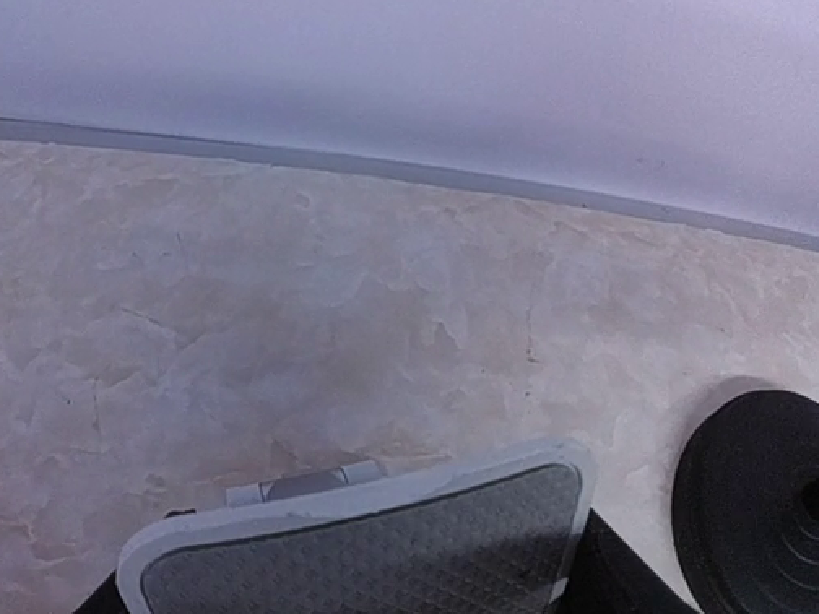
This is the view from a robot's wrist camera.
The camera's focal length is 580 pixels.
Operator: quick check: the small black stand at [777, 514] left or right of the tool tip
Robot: Right!
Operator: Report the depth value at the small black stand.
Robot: Its depth is about 15.8 centimetres.
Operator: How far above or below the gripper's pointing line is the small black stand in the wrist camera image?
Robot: Shift 6.7 centimetres down to line up.
